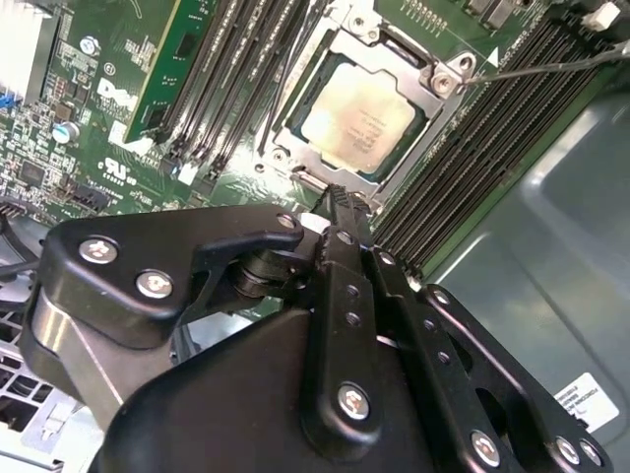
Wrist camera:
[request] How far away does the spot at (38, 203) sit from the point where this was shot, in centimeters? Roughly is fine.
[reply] 21 centimeters.
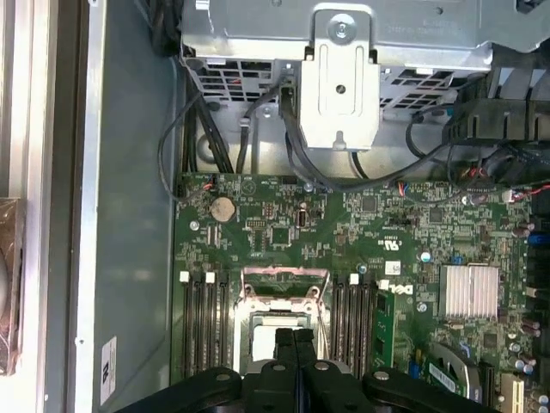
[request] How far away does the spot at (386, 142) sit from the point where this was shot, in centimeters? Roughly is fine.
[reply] 30 centimeters.
